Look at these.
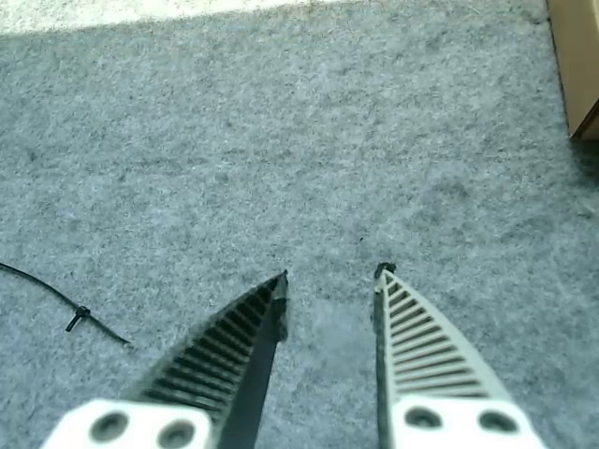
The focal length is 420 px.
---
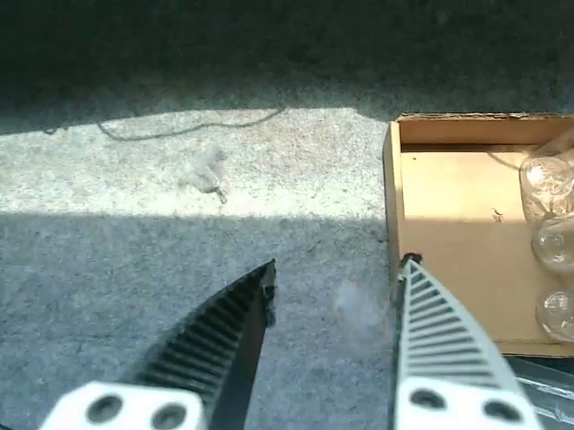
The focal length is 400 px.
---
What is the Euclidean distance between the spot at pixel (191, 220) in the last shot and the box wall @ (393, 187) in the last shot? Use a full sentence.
In the real scene, the spot at pixel (191, 220) in the last shot and the box wall @ (393, 187) in the last shot are separated by 152 mm, point to point.

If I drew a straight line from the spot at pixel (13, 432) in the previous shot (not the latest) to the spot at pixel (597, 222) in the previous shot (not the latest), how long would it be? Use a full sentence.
A string stretched from the spot at pixel (13, 432) in the previous shot (not the latest) to the spot at pixel (597, 222) in the previous shot (not the latest) would measure 286 mm.

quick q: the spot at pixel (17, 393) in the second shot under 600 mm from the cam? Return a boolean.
true

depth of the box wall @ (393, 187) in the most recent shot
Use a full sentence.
By my estimate, the box wall @ (393, 187) in the most recent shot is 276 mm from the camera.

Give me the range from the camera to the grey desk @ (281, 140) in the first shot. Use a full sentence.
The grey desk @ (281, 140) in the first shot has a depth from the camera of 227 mm.

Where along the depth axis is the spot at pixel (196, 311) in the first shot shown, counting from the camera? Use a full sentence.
The range from the camera to the spot at pixel (196, 311) in the first shot shown is 205 mm.

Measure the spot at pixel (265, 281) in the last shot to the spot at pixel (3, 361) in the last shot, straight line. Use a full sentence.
The 3D distance between the spot at pixel (265, 281) in the last shot and the spot at pixel (3, 361) in the last shot comes to 280 mm.

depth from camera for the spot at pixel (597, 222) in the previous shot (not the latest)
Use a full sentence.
By my estimate, the spot at pixel (597, 222) in the previous shot (not the latest) is 180 mm from the camera.

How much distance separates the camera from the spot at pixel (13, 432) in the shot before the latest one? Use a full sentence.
The range from the camera to the spot at pixel (13, 432) in the shot before the latest one is 204 mm.

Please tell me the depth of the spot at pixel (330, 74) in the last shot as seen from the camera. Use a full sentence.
By my estimate, the spot at pixel (330, 74) in the last shot is 326 mm from the camera.

